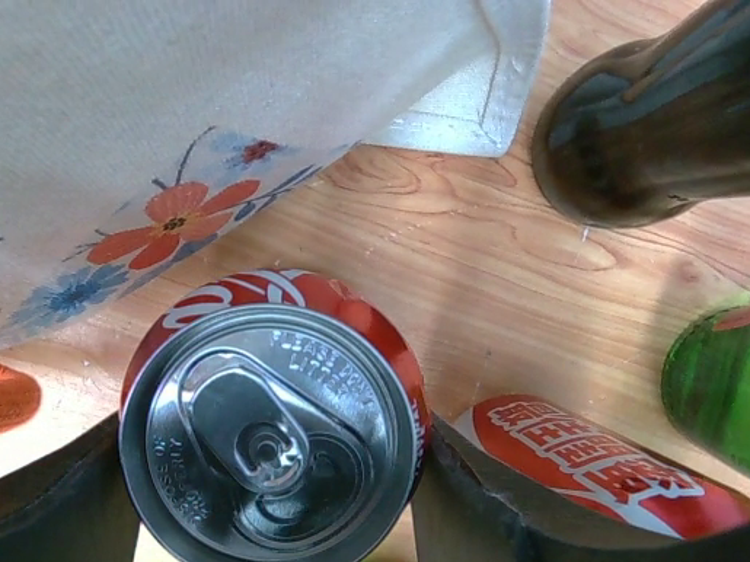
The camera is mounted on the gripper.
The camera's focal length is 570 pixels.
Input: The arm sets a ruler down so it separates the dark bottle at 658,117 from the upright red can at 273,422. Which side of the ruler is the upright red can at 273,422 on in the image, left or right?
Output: Left.
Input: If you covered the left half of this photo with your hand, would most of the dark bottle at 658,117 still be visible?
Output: Yes.
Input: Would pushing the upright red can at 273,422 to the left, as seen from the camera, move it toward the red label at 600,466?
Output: No.
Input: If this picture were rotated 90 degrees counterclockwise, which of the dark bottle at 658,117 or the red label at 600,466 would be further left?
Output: The dark bottle.
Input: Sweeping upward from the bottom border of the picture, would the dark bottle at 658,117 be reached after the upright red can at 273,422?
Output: Yes.
